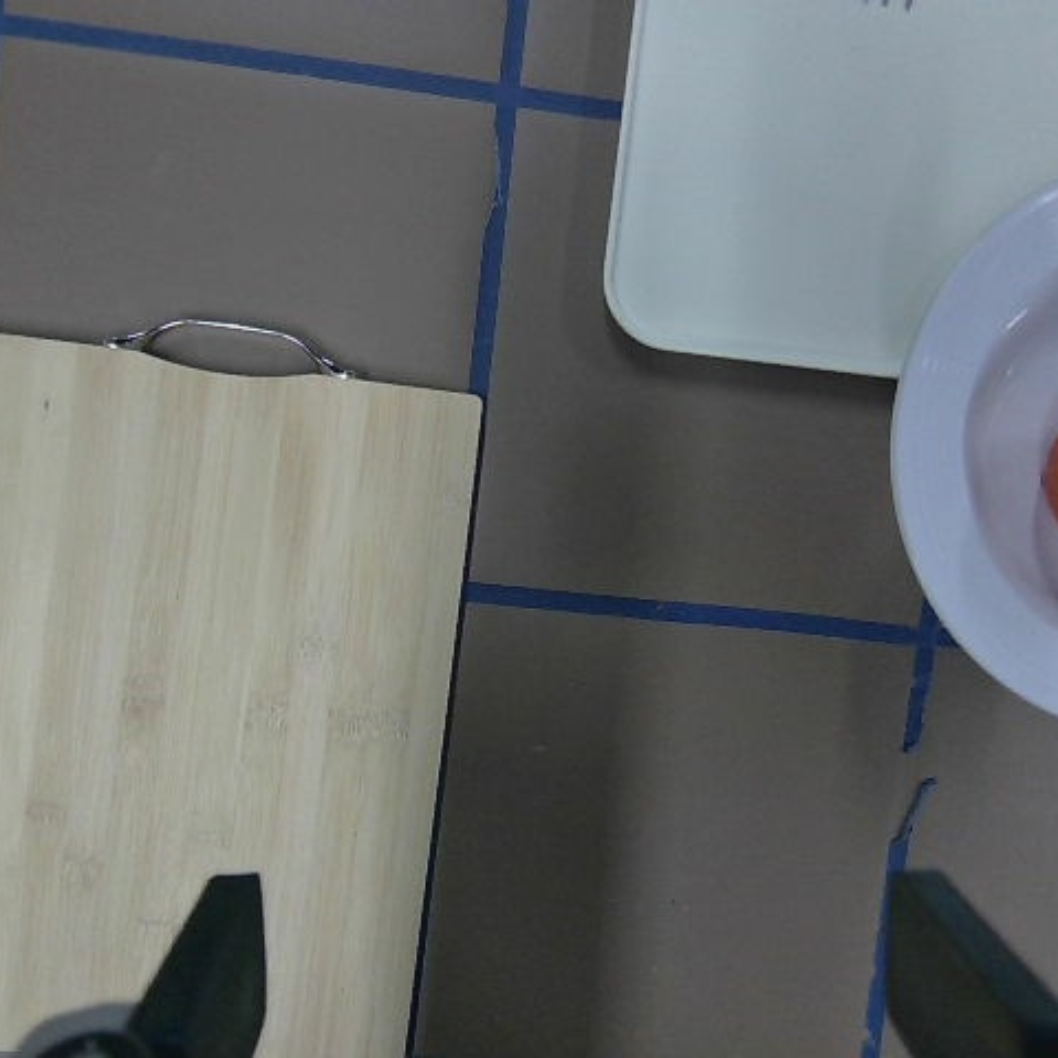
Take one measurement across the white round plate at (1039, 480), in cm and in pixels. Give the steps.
True size ≈ 19.6 cm
Edges: (1039, 195), (1039, 706)
Apparent size = 706 - 195 = 511 px
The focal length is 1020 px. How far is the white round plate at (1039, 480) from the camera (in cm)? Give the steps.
Depth = focal length · true size / apparent size = 1020 · 19.6 / 511 = 39.1 cm
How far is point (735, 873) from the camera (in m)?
0.517
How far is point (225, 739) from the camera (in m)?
0.485
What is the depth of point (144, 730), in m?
0.482
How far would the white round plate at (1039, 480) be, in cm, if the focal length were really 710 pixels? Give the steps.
Depth = focal length · true size / apparent size = 710 · 19.6 / 511 = 27.2 cm
